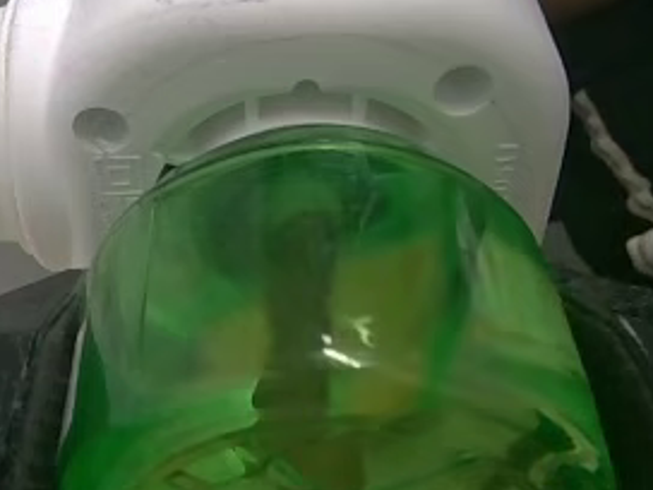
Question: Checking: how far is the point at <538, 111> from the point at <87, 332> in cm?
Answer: approximately 4.7 cm

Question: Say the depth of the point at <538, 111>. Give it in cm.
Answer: approximately 9.2 cm

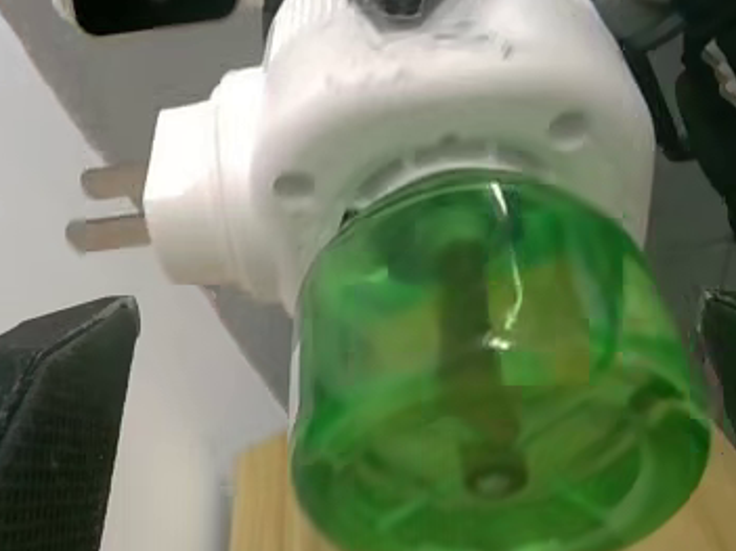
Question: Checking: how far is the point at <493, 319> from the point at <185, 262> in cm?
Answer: approximately 5.0 cm

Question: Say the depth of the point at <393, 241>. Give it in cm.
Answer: approximately 9.0 cm

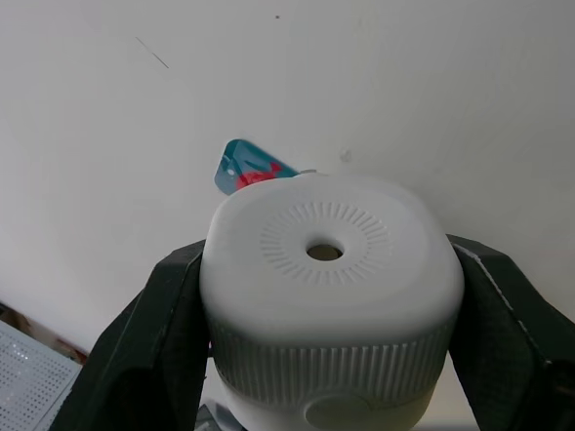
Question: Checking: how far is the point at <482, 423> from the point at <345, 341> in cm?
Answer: approximately 3.2 cm

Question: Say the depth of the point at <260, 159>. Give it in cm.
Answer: approximately 28.9 cm

